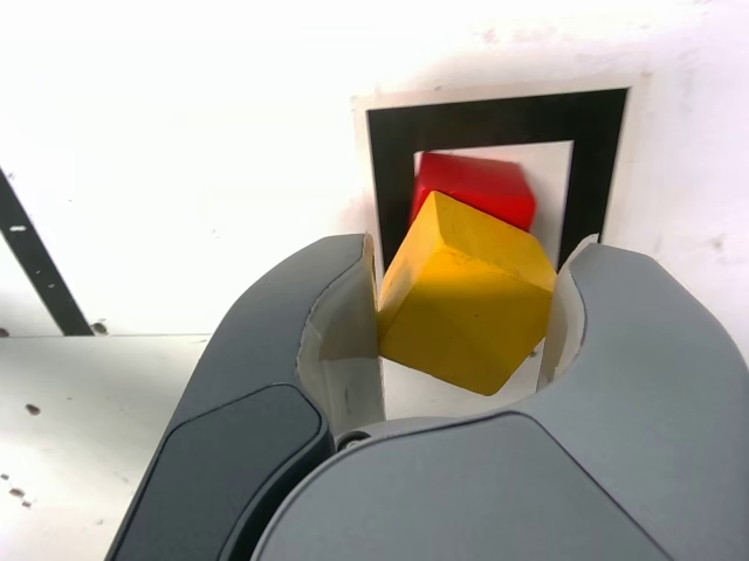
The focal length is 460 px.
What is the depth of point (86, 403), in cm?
29.3
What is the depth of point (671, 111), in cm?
16.9
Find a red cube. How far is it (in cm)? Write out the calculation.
Pixel: (479, 188)
Edges: (416, 184), (535, 198)
Size in pixels = sqrt((535 - 416)^2 + (198 - 184)^2) = 120 px
Actual size: about 4.1 cm
Depth = focal length * actual size / size in pixels = 460 * 4.1 / 120 = 15.7 cm
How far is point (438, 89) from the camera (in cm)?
17.2
